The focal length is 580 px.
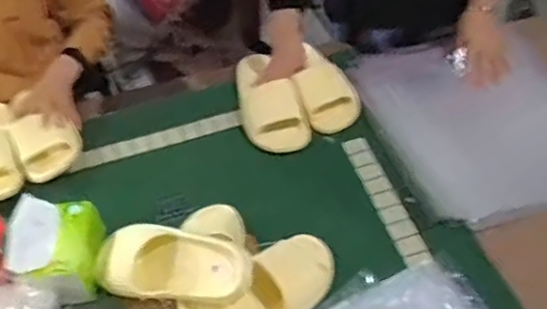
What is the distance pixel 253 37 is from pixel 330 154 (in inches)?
21.82

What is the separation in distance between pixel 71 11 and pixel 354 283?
77.2cm

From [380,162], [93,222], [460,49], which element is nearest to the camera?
[93,222]

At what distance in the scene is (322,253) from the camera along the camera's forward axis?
0.82 m

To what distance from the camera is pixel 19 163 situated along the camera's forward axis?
975 mm

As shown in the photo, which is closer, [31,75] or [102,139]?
[102,139]

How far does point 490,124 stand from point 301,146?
350 mm

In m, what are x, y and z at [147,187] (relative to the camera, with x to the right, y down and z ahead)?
(-0.223, 0.059, 1.020)

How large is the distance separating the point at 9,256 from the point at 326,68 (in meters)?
0.59

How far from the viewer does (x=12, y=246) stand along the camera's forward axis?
2.614 ft

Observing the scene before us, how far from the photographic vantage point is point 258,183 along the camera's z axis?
0.97m

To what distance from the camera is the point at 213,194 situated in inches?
39.41

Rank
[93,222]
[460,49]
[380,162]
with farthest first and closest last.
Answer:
1. [460,49]
2. [380,162]
3. [93,222]

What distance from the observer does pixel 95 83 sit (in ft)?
4.47

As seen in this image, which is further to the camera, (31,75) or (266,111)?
(31,75)

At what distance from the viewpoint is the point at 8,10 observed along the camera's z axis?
41.99 inches

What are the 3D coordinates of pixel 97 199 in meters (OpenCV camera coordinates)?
(-0.307, 0.079, 1.012)

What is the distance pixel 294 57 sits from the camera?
3.380 ft

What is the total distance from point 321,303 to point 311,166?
23.3 centimetres

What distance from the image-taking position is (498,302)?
750 millimetres

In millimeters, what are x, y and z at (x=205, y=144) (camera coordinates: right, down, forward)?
(-117, -17, 1005)

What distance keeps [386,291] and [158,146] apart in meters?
0.47

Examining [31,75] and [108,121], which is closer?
[108,121]
